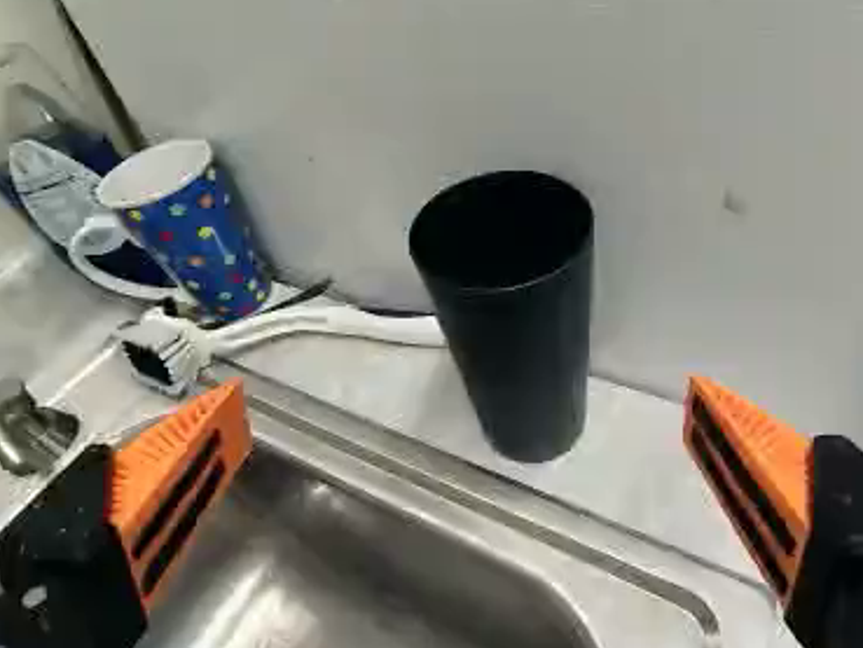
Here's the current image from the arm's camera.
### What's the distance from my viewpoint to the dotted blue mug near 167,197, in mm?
397 millimetres

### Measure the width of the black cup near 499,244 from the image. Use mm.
72 millimetres

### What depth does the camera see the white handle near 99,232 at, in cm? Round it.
43 centimetres

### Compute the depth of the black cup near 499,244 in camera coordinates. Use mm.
308 millimetres

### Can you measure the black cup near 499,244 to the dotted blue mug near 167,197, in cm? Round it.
25 centimetres

